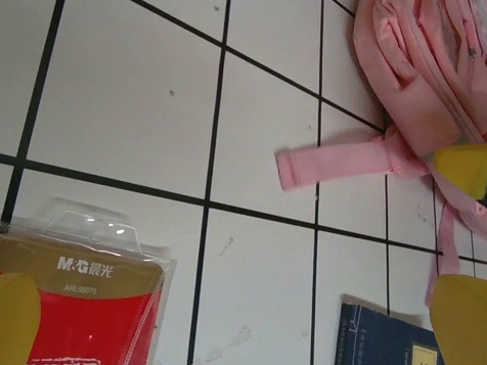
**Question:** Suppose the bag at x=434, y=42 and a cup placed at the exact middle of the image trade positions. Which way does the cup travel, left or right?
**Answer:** right

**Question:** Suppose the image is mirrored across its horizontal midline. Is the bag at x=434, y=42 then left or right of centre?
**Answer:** right

